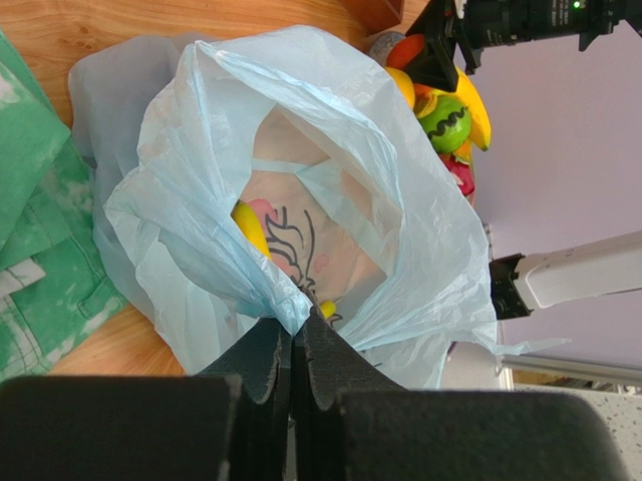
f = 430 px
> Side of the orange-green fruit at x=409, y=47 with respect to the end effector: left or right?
To grasp the orange-green fruit at x=409, y=47, the jaws have to slide right.
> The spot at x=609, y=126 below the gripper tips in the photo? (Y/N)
N.
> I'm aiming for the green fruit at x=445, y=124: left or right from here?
In this image, the green fruit at x=445, y=124 sits on the gripper's right.
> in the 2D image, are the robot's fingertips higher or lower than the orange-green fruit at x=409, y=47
The robot's fingertips are lower in the 2D image.
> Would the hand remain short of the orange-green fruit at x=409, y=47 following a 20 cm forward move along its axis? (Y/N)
Y
